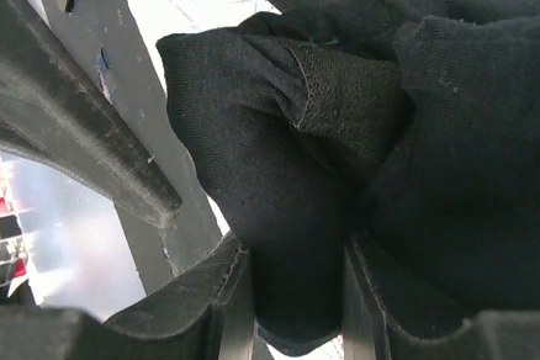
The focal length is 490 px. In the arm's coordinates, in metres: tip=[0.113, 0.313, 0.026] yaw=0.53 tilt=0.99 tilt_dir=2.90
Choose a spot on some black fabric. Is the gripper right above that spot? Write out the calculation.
Black fabric: at (507, 138)
Going straight down, the gripper lands at: (338, 213)
Gap right in the image ≈ 0.063 m
Gap up in the image ≈ 0.037 m
Image right, in the arm's axes = (cos(yaw), sin(yaw)) = (cos(0.53), sin(0.53)) = (0.863, 0.506)
Image up, in the arm's axes = (-sin(yaw), cos(yaw)) = (-0.506, 0.863)
Move = gap right · image right + gap up · image up = 0.063 · (0.863, 0.506) + 0.037 · (-0.506, 0.863) = (0.036, 0.064) m
Goal = tip + move = (0.113, 0.313) + (0.036, 0.064) = (0.149, 0.377) m
Distance to move = √(0.036² + 0.064²) = 0.073 m
Lined up (within 0.02 m)? 0.073 ≥ 0.02, so no
